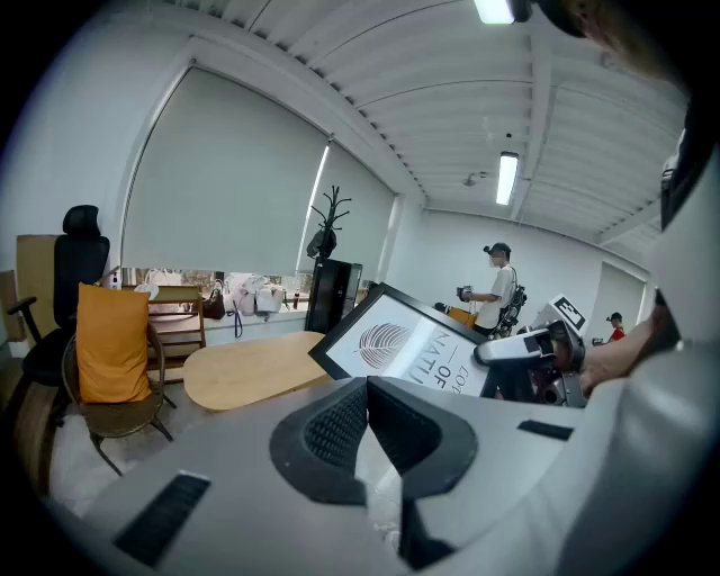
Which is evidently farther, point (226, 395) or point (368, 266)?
point (368, 266)

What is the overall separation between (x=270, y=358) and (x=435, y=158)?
3.112 m

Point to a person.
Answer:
(497,286)

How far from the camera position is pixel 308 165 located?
5.298 feet

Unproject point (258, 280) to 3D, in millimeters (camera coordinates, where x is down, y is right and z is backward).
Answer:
(-82, -1026, -1503)

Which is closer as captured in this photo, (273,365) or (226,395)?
(226,395)

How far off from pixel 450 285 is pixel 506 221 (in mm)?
1819

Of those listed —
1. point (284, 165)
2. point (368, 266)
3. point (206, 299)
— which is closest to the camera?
point (206, 299)

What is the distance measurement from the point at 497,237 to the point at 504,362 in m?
3.912

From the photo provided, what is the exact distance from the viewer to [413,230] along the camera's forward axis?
139.74 inches

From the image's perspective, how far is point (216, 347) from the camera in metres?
0.786

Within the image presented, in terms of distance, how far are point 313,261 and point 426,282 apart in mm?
2588

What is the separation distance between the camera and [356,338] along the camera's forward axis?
0.211 meters

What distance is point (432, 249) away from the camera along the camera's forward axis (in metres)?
3.600

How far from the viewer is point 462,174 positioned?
7.303 feet

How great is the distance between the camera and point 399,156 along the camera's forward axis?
7.528 ft

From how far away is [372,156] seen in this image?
6.834ft

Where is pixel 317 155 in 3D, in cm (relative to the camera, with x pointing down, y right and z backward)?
(-155.6, -53.1, -164.6)
